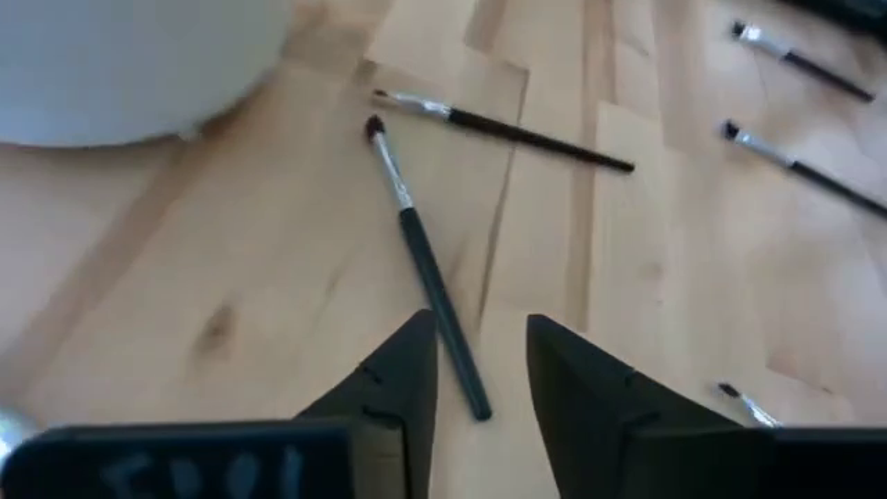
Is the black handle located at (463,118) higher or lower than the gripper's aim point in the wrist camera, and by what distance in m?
Up: 0.043 m
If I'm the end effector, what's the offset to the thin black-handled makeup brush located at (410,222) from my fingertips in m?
Left: 0.025 m, up: 0.006 m, forward: 0.075 m
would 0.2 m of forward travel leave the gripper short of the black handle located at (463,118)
Nope
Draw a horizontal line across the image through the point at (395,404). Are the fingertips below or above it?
Above
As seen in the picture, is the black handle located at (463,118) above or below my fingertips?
Above
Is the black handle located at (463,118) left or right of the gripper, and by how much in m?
Left: 0.003 m
